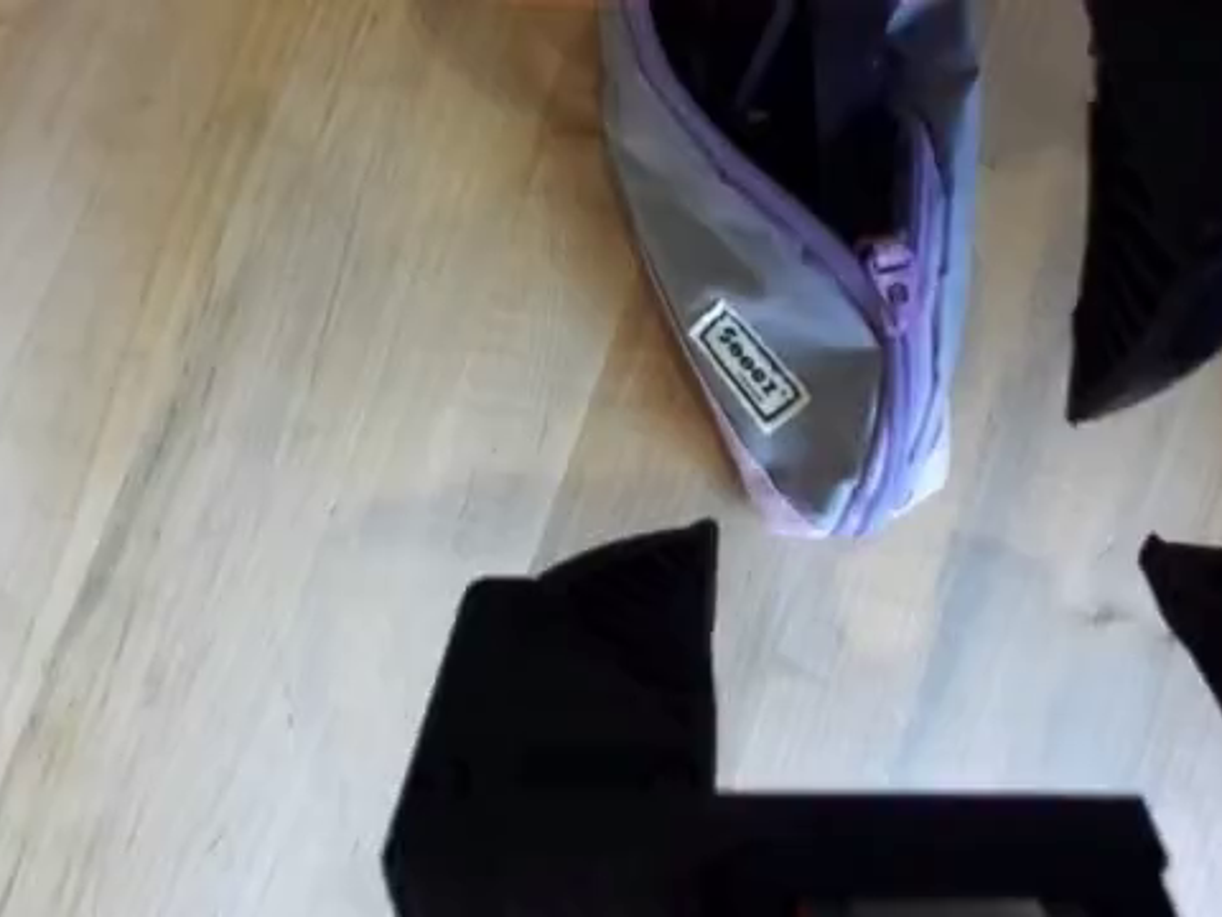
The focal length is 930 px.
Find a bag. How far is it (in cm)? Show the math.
Location: (813, 309)
Endpoints: (650, 268), (968, 268)
Apparent size = 968 - 650 = 318 px
Physical size ≈ 9.3 cm
Depth = focal length · physical size / apparent size = 930 · 9.3 / 318 = 27.2 cm
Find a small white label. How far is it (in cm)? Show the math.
Location: (762, 380)
Endpoints: (705, 314), (790, 416)
Apparent size = √((790 - 705)² + (416 - 314)²) = 133 px
Physical size ≈ 3.9 cm
Depth = focal length · physical size / apparent size = 930 · 3.9 / 133 = 27.3 cm
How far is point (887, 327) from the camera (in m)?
0.239
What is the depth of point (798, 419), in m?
0.273
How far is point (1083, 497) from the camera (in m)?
0.338
